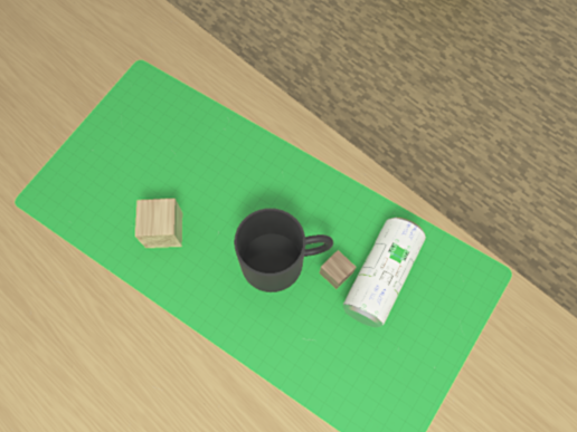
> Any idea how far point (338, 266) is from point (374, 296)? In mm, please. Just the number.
62
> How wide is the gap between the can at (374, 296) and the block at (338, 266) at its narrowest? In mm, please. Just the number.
7
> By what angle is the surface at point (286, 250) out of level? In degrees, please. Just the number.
0
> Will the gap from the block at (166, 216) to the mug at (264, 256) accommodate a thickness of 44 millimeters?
Yes.
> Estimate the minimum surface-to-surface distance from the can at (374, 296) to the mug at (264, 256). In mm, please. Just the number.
46
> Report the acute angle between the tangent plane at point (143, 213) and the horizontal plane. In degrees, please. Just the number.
0
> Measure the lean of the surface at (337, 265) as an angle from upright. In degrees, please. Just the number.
90
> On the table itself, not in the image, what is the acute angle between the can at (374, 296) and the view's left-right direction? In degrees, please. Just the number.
62
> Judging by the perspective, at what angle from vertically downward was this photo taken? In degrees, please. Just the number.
22
